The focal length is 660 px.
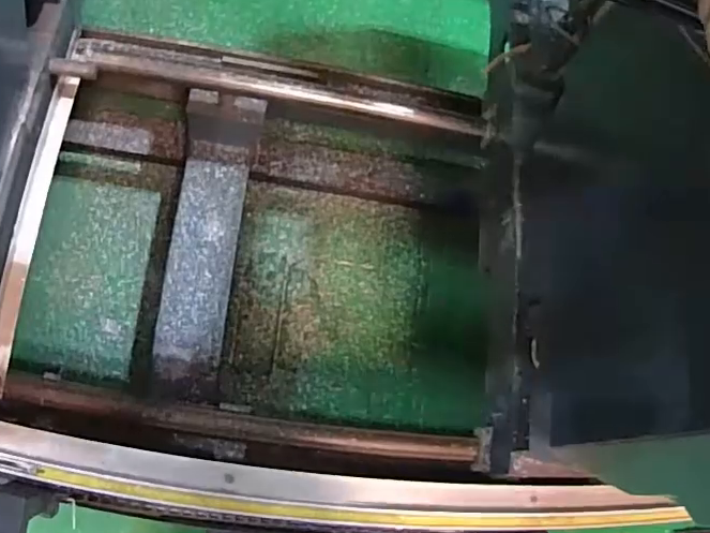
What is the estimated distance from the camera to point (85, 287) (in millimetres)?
1471

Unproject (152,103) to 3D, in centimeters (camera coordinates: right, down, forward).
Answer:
(-50.8, -40.7, 157.0)

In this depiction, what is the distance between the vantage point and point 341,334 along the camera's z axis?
5.136ft

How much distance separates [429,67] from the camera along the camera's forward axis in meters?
1.899

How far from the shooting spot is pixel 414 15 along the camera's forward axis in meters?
1.955

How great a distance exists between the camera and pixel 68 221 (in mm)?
1504

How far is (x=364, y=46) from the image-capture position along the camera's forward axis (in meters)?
1.897

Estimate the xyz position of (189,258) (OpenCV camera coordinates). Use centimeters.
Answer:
(-34.5, -1.5, 135.0)

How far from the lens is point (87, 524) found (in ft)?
4.053

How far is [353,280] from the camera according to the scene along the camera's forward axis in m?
1.604

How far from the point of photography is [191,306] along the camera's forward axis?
132.8 centimetres
